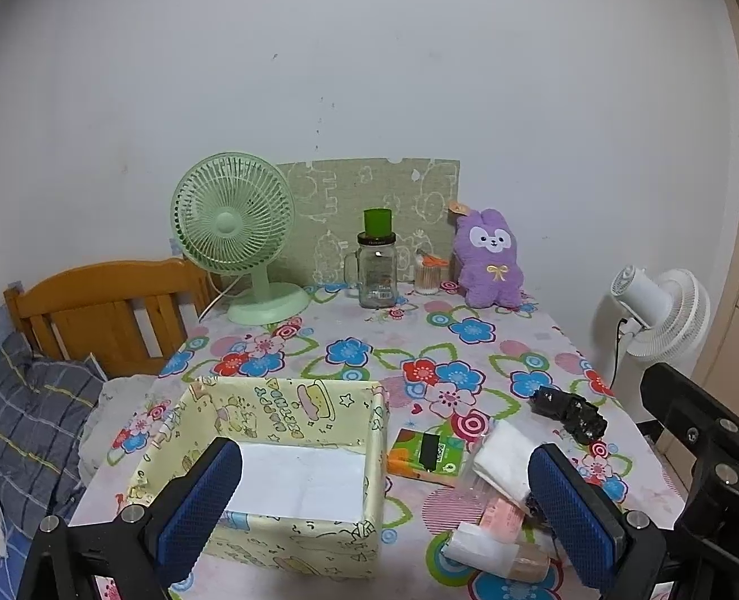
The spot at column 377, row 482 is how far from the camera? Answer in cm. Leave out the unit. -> 21.4
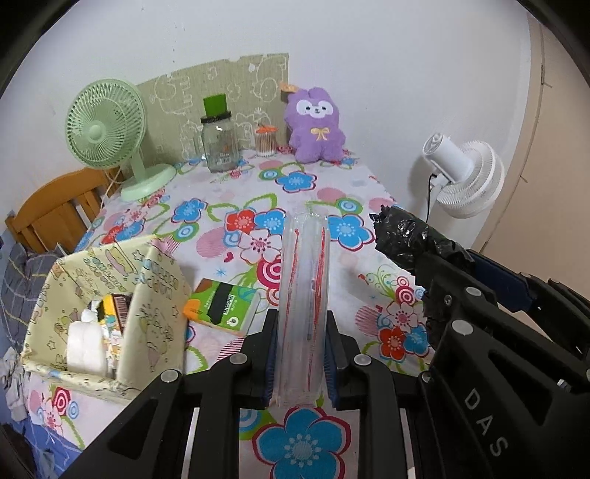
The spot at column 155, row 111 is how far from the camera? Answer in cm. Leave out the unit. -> 44.8
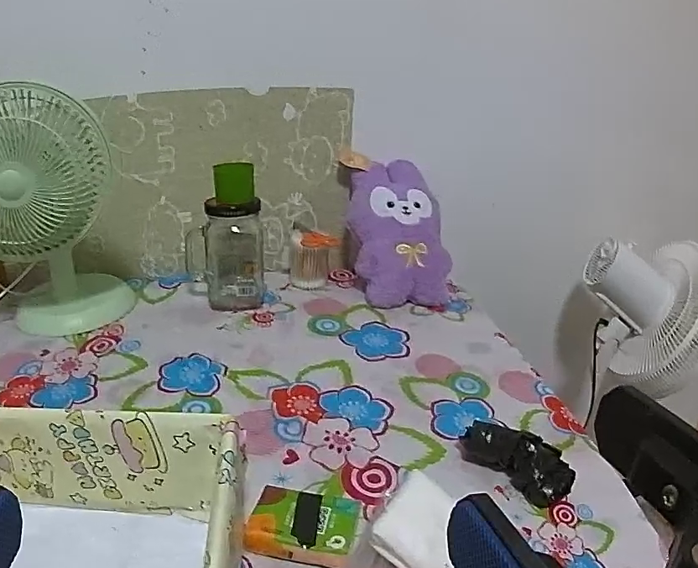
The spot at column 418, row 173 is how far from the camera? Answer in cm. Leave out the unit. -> 77.8
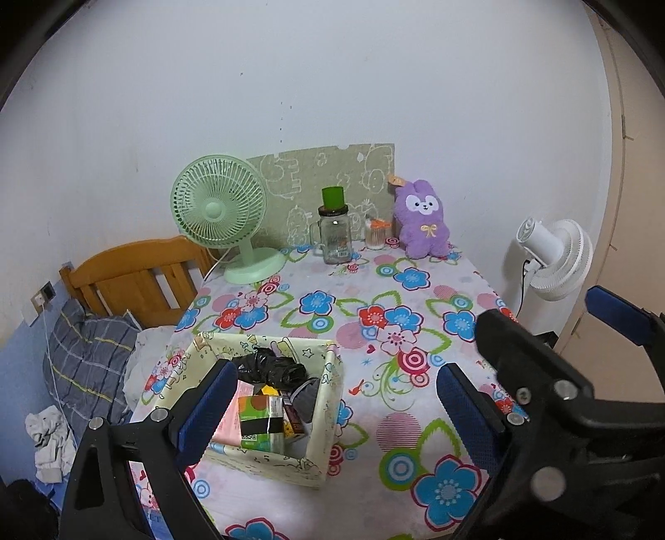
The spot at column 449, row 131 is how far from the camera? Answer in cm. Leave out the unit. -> 57.8
